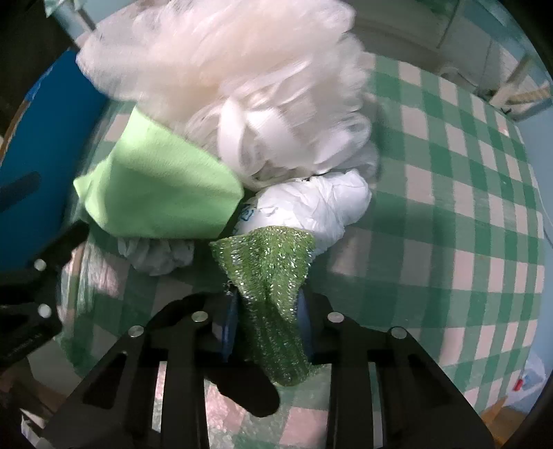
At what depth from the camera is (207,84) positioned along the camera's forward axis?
2.68 inches

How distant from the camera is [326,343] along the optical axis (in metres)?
0.066

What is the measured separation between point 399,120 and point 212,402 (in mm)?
278

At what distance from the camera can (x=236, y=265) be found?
4.02 inches

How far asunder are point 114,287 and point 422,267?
243 mm

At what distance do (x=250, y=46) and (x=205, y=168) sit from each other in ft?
0.196

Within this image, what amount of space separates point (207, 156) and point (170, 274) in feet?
0.301

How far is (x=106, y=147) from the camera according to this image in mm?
164

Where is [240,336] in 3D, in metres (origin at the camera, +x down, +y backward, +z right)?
(0.056, -0.095, -0.014)

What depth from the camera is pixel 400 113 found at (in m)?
0.153

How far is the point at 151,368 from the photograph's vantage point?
0.172ft

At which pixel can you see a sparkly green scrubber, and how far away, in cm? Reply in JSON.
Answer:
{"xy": [270, 276], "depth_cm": 9.9}

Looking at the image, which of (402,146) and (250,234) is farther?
(402,146)

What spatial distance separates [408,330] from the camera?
0.117 meters

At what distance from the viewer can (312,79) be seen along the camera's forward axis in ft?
0.217

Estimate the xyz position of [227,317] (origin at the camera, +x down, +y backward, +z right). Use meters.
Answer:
(0.037, -0.078, -0.016)

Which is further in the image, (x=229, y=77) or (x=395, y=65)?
(x=395, y=65)

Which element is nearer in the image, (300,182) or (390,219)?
(300,182)
